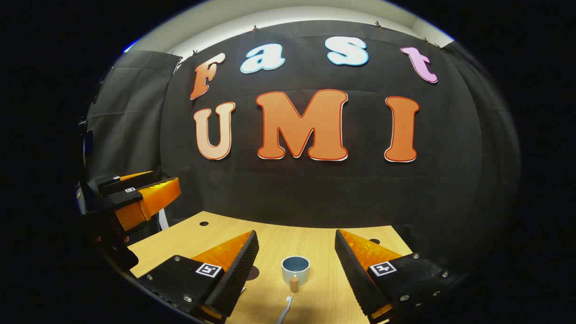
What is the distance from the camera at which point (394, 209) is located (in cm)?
53.5

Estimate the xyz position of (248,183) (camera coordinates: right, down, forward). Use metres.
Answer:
(-0.188, 0.113, 0.692)

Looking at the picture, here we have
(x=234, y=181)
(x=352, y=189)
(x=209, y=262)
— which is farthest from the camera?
(x=234, y=181)

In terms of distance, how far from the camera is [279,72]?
59.3 centimetres

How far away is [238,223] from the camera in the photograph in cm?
69.1

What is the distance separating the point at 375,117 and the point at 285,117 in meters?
0.37

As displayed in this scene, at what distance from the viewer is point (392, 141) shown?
0.50 metres

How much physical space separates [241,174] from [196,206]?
403mm

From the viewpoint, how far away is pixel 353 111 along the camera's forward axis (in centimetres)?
53.3

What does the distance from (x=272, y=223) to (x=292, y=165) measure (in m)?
0.35

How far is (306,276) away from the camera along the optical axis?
0.909 feet

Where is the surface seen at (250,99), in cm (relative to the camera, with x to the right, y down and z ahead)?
(-18.0, -33.7, 64.5)

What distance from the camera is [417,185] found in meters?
0.49

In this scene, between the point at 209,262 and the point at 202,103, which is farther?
the point at 202,103

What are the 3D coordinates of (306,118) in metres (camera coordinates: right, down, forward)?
(0.073, -0.199, 0.583)

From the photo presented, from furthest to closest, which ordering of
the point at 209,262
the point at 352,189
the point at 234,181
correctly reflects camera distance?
the point at 234,181, the point at 352,189, the point at 209,262

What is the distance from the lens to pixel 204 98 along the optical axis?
2.367 ft

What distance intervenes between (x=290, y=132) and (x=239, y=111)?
28.4cm

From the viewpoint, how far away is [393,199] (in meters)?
0.53

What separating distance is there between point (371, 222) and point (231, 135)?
32.16 inches

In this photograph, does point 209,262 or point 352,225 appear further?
point 352,225

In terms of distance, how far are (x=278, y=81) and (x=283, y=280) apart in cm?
85.9
